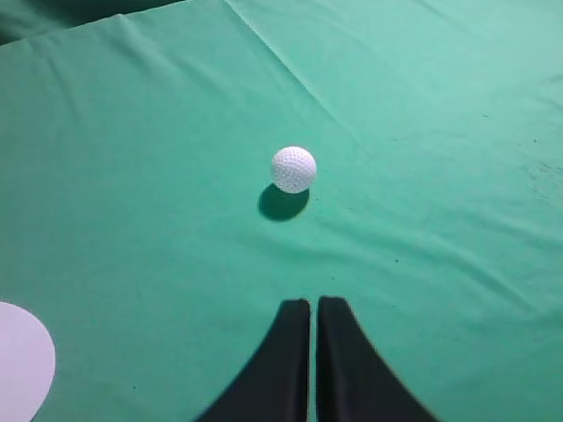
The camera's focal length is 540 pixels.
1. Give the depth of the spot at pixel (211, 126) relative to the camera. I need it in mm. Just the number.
529
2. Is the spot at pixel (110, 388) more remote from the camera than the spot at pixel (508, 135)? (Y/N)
N
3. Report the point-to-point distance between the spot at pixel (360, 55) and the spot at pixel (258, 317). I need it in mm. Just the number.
351
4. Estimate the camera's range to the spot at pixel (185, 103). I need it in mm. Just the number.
553
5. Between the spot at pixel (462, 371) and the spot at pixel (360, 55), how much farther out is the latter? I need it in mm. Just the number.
247
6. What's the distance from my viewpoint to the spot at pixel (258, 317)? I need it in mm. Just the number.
390
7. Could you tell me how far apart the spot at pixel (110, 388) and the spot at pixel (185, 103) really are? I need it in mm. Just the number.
297
